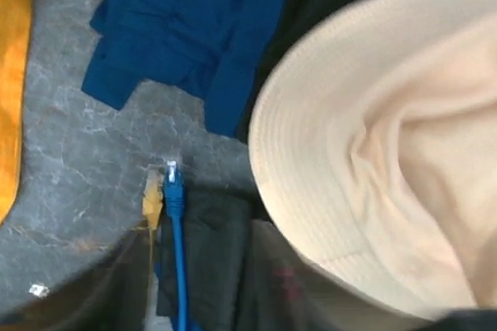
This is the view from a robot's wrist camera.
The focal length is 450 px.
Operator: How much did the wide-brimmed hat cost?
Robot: Can't tell from the photo.
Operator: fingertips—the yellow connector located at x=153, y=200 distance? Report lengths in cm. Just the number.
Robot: 17.2
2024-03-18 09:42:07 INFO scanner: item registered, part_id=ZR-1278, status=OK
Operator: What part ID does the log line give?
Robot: ZR-1278
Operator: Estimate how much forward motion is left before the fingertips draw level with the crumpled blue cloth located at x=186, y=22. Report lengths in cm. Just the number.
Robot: 15.2
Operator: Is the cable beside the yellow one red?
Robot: No, the cable beside the yellow one is blue.
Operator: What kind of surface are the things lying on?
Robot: A grey, marbled surface.
